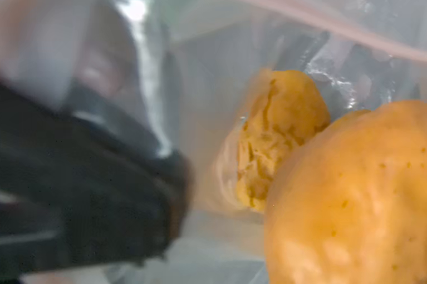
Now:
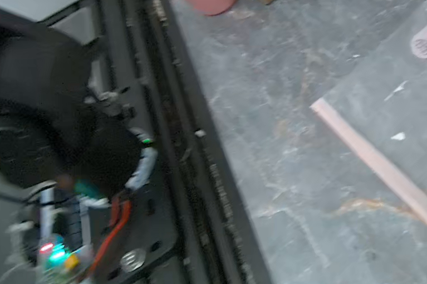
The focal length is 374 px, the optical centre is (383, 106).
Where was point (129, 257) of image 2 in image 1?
out of view
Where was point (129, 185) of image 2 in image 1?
out of view
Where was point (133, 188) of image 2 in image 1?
out of view
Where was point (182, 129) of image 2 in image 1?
hidden
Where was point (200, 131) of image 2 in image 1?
hidden
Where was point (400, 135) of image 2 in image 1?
hidden
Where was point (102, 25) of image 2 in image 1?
hidden
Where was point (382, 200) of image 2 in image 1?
out of view
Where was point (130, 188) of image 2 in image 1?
out of view
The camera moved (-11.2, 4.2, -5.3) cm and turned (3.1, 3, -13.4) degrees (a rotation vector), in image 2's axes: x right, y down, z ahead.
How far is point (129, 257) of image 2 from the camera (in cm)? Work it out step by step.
Same point in image 1: out of view, so can't triangulate
Estimated depth ≈ 29.2 cm
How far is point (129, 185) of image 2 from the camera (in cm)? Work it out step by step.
Same point in image 1: out of view, so can't triangulate
Estimated depth ≈ 31.9 cm
